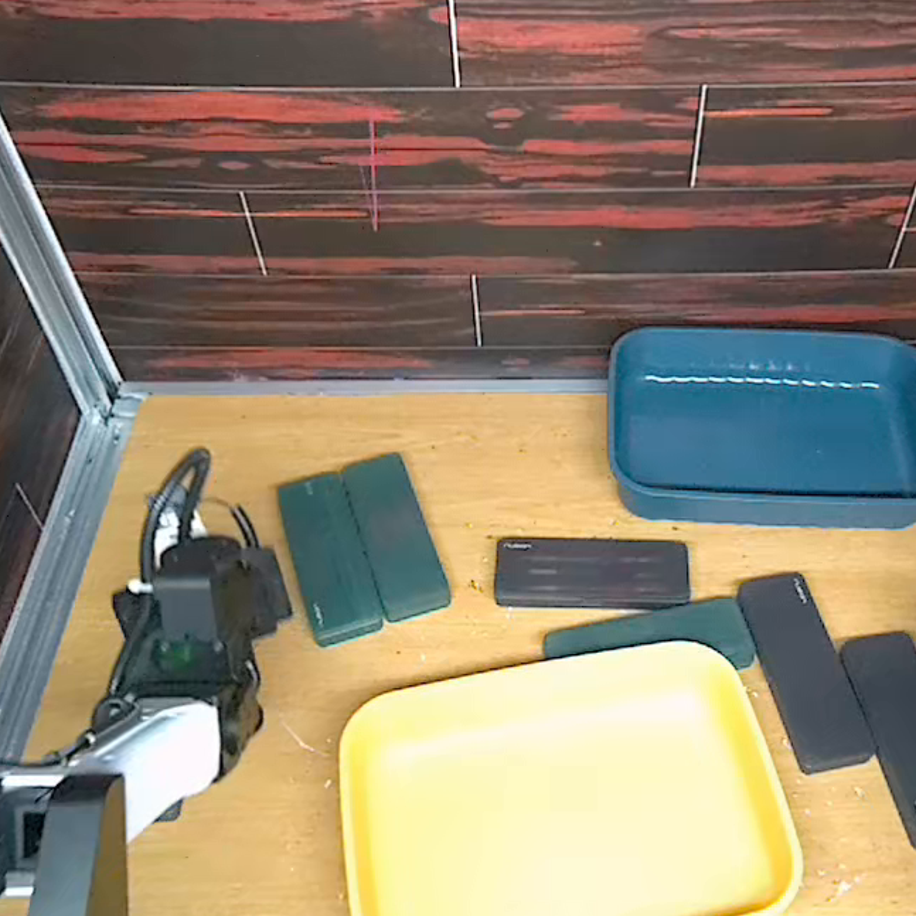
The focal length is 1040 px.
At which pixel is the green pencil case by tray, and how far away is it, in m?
(721, 620), 1.029 m
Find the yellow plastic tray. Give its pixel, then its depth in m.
(552, 814), 0.887 m
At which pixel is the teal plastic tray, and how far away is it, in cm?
(799, 431), 116.6 cm
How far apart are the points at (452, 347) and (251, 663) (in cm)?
55.2
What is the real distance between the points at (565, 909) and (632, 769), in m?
0.131
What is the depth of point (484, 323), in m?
1.184
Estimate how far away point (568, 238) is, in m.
1.096
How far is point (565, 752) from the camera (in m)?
0.925
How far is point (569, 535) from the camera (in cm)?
109.1
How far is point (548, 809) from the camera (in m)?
0.893
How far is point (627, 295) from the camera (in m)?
1.157
